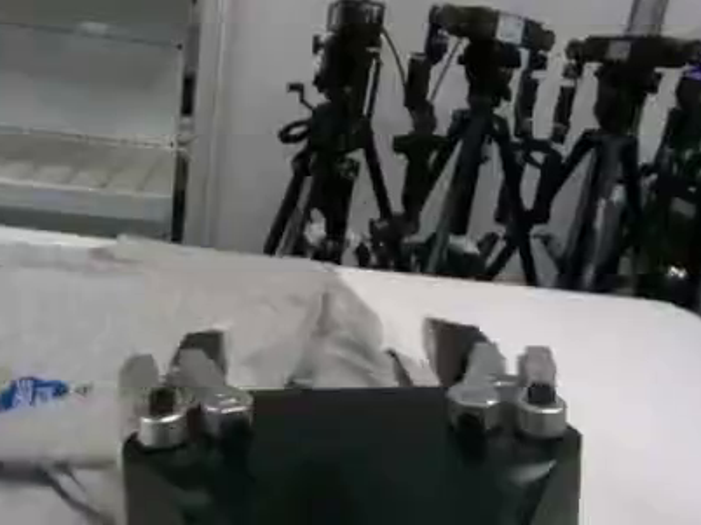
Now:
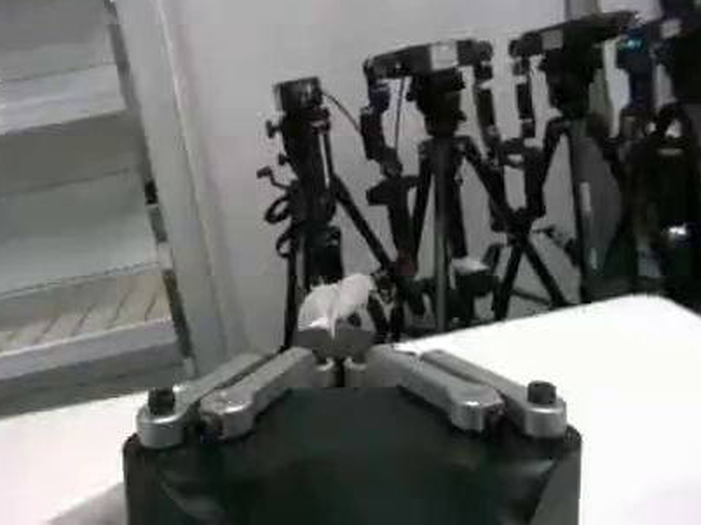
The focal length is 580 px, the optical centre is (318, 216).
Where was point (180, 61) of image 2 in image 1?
out of view
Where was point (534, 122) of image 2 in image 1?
[566, 130]
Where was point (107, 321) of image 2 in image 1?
[97, 181]
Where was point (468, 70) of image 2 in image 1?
[525, 53]
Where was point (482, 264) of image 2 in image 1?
[475, 248]
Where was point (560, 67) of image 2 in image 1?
[612, 81]
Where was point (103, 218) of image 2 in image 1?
[116, 84]
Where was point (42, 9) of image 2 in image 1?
out of view
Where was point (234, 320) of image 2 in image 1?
[211, 230]
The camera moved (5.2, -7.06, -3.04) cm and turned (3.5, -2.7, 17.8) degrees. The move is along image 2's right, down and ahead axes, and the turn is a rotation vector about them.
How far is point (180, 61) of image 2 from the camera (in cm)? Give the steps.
In image 1: out of view, so can't triangulate
Depth by eye ≈ 139.4 cm
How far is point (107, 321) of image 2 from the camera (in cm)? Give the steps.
In image 1: (97, 181)
Lens distortion: small
Without the rotation = (97, 181) rotated by (-3.5, 2.7, -17.8) degrees = (132, 280)
Shift in y = 280 - 321 = -41 px
Pixels from centre = 280 - 216 = 64 px
Depth = (focal length * move down - pixels from centre * move ahead) / shift = (580 * (-7.06) - 64 * (-3.04)) / (-41) = (-4094.8 - (-194.56)) / (-41) = -3900.24 / (-41) = 95.1 cm
